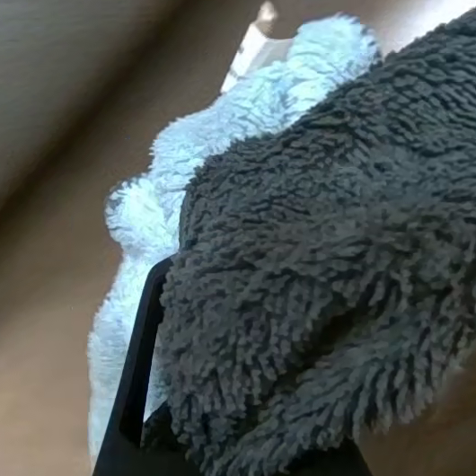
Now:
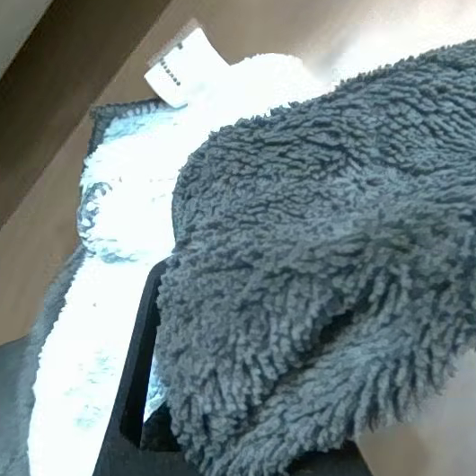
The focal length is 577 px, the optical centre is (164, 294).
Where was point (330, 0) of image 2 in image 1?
out of view
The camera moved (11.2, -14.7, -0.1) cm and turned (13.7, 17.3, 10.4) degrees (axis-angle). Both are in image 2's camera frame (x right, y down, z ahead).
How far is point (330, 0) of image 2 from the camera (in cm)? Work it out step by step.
Match in image 1: out of view, so can't triangulate
Estimated depth ~ 15.6 cm
